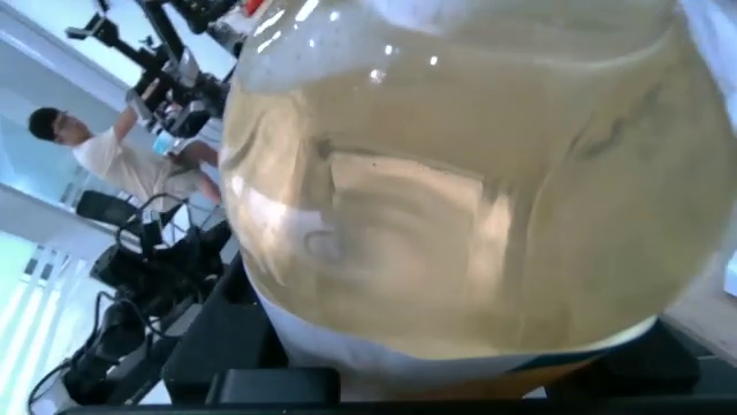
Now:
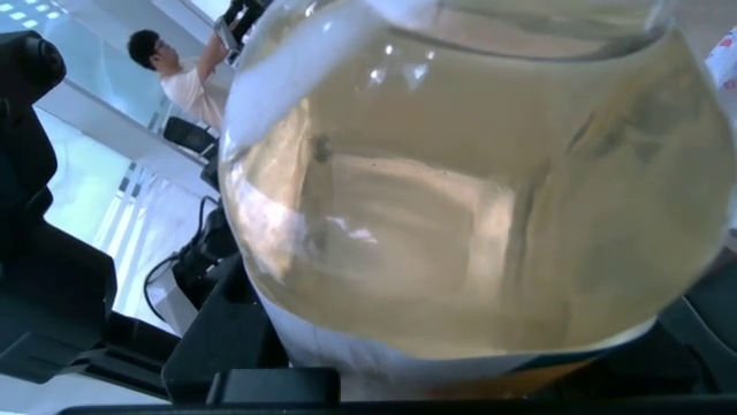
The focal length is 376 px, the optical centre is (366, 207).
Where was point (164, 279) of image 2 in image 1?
[52, 392]
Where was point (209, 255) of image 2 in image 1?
[106, 357]
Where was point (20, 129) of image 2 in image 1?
out of view
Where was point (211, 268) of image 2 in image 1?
[110, 370]
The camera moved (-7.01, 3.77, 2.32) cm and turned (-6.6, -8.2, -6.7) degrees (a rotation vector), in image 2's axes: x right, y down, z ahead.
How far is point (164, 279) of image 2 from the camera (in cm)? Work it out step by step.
In image 1: (52, 392)
Lens distortion: small
Without the rotation = (52, 392) rotated by (6.6, 8.2, 6.7) degrees = (130, 297)
Shift in x = 130 - 164 = -34 px
Pixels from centre = 130 - 366 = -236 px
Depth = (focal length * move right - pixels from centre * move ahead) / shift = (376 * (-7.01) - (-236) * 2.32) / (-34) = (-2635.76 - (-547.52)) / (-34) = -2088.24 / (-34) = 61.4 cm
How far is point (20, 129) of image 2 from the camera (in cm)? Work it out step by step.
In image 1: out of view, so can't triangulate
Depth ≈ 19.1 cm
